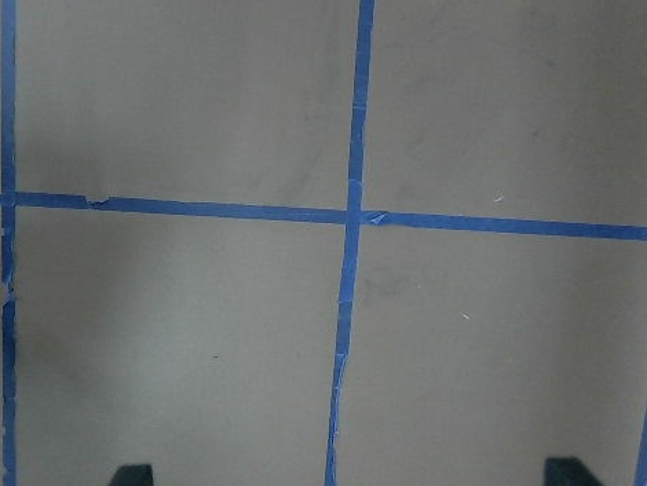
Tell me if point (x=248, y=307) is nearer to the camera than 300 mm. No
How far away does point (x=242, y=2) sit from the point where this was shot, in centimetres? 43.0 cm
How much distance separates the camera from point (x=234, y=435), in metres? 0.477 m
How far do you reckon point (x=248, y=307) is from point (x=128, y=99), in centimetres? 16.8 cm
